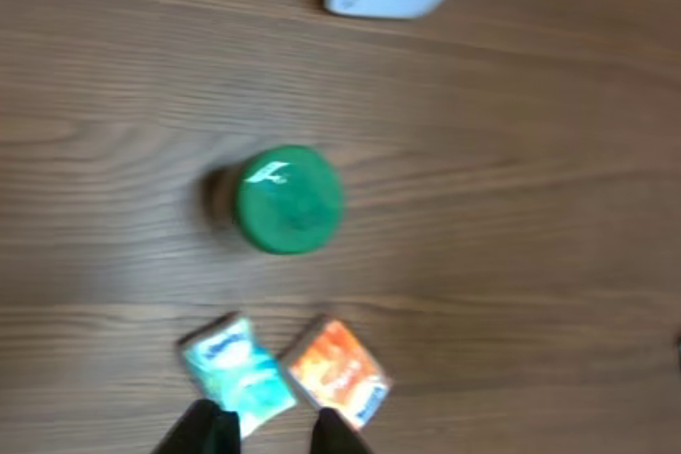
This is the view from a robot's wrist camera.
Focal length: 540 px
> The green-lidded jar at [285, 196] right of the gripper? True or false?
true
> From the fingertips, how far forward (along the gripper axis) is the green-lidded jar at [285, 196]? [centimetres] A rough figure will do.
22
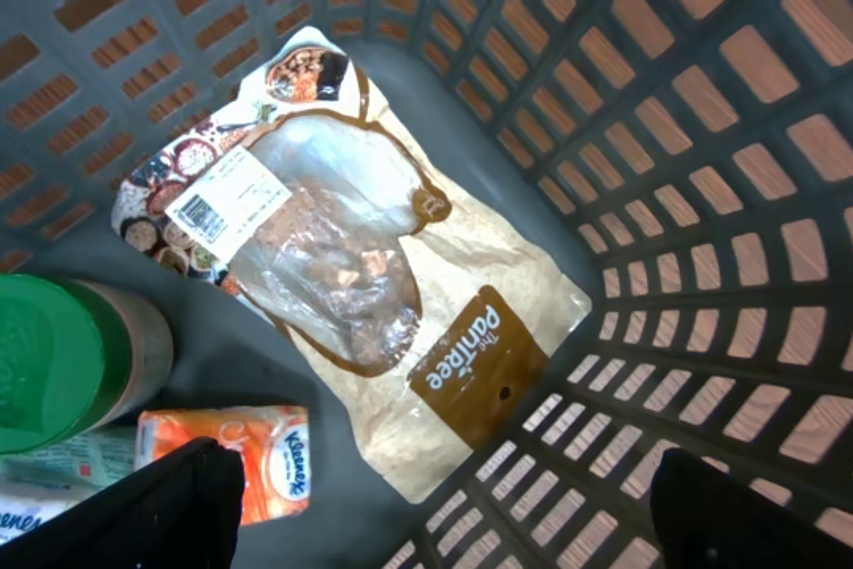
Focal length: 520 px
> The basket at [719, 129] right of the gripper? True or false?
true
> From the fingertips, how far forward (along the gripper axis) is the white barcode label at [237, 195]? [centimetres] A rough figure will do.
17
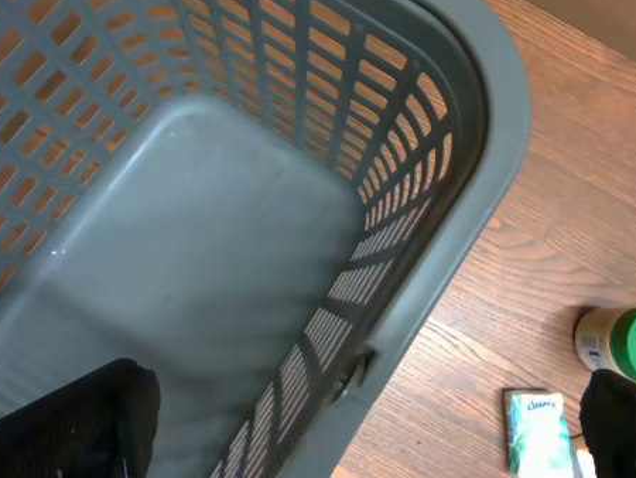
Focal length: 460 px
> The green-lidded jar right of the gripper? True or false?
true
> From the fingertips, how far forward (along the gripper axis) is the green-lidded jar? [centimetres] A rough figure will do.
23
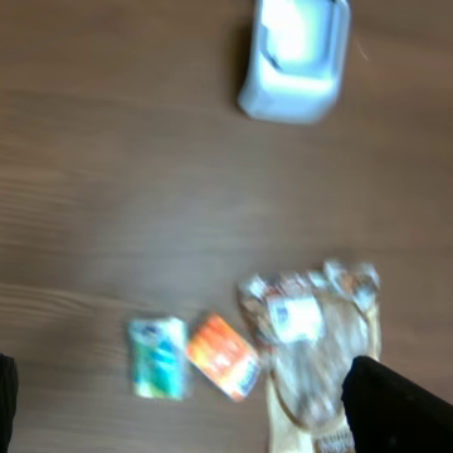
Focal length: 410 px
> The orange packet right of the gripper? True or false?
true
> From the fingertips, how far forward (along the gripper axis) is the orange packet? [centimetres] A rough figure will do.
24
